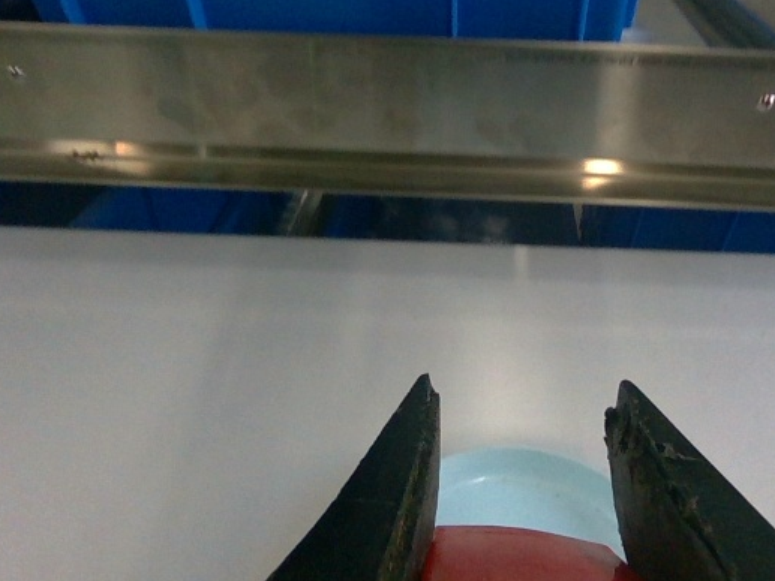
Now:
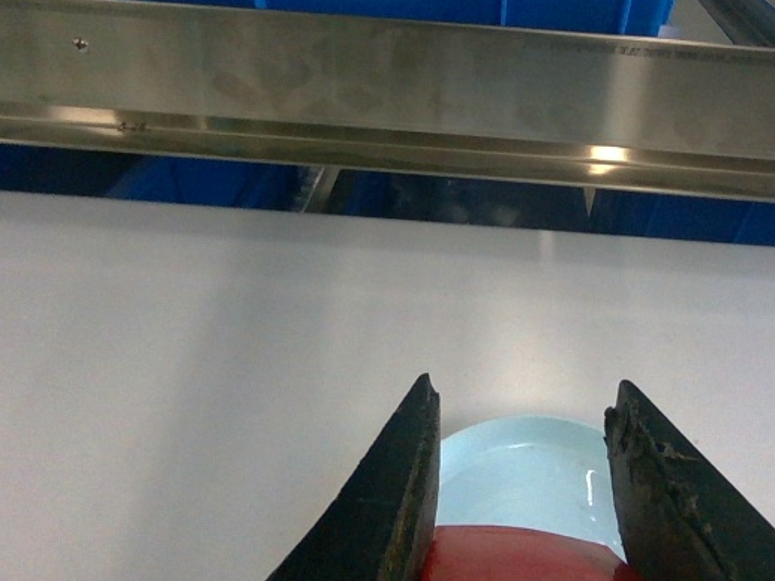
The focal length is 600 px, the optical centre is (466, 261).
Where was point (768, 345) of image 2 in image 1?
[755, 359]
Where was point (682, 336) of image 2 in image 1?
[665, 353]
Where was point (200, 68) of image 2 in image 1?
[142, 93]
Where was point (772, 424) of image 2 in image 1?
[761, 445]
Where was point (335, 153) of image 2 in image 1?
[293, 176]
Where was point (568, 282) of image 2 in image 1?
[545, 300]
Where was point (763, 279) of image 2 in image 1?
[749, 289]
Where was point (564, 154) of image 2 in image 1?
[530, 169]
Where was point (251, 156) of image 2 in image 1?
[203, 183]
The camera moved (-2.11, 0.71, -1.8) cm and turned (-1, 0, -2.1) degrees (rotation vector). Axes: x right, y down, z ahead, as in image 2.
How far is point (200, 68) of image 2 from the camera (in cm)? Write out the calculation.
Match in image 1: (142, 93)
Lens distortion: small
With the camera's turn undone = (142, 93) rotated by (1, 0, 2.1) degrees = (147, 70)
Shift in x = 147 − 200 = -53 px
Pixels from centre = 147 − 466 = -319 px
Depth = (focal length × move right − pixels from centre × move ahead) / shift = (600 × (-2.11) − (-319) × (-1.8)) / (-53) = (-1266 − 574.2) / (-53) = -1840.2 / (-53) = 34.7 cm
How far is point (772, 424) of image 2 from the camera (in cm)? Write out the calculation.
Match in image 1: (761, 445)
Lens distortion: small
With the camera's turn undone = (761, 445) rotated by (1, 0, 2.1) degrees = (753, 444)
Shift in y = 444 − 424 = 20 px
Pixels from centre = 444 − 261 = 183 px
Depth = (focal length × move down − pixels from centre × move ahead) / shift = (600 × 0.71 − 183 × (-1.8)) / 20 = (426 − (-329.4)) / 20 = 755.4 / 20 = 37.8 cm
